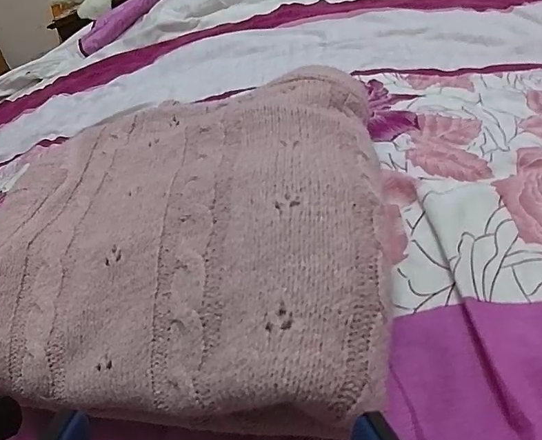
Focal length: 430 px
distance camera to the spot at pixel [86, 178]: 9.4 in
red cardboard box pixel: Not in this picture
